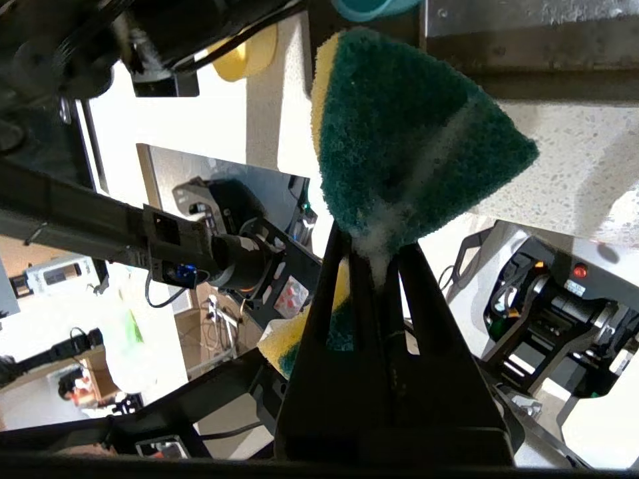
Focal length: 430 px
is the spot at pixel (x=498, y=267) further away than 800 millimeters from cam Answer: yes
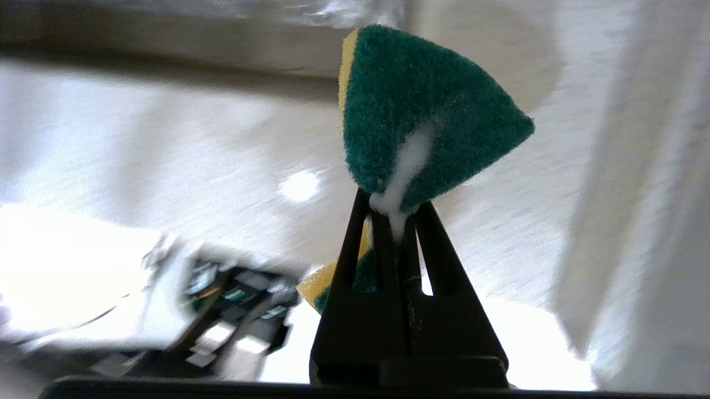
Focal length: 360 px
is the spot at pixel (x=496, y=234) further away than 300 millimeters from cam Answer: no
